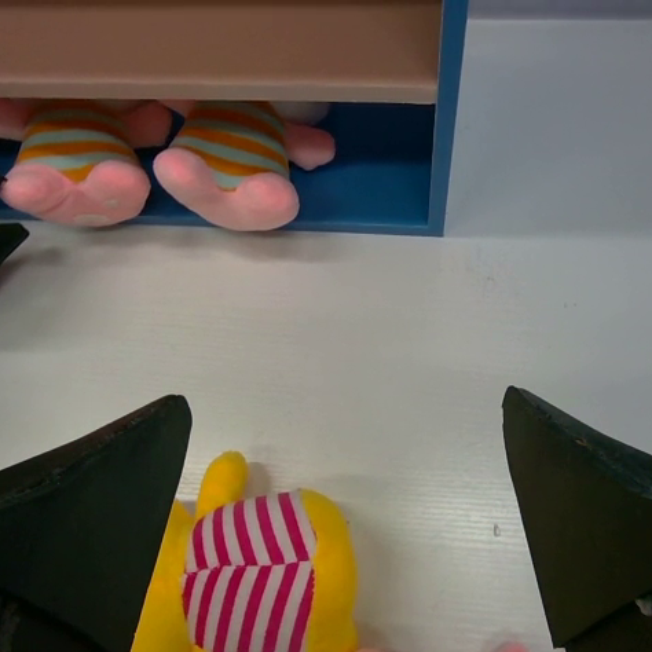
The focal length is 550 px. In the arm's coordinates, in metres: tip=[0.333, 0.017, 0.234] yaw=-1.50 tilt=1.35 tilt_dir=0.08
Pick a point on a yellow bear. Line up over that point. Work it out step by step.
Yellow bear: at (257, 585)
Spot straight below the gripper: (381, 521)
Error right in the picture ≈ -0.054 m
Error up in the picture ≈ -0.039 m
Picture right, in the arm's axes = (cos(yaw), sin(yaw)) = (cos(-1.50), sin(-1.50)) = (0.071, -0.997)
Picture up, in the arm's axes = (-sin(yaw), cos(yaw)) = (0.997, 0.071)
Move = error right × picture right + error up × picture up = -0.054 × (0.071, -0.997) + (-0.039) × (0.997, 0.071) = (-0.043, 0.051) m
Goal = tip + move = (0.333, 0.017) + (-0.043, 0.051) = (0.290, 0.068) m
Distance to move = √((-0.043)² + 0.051²) = 0.067 m
Already lined up (within 0.02 m)? 0.067 ≥ 0.02, so no
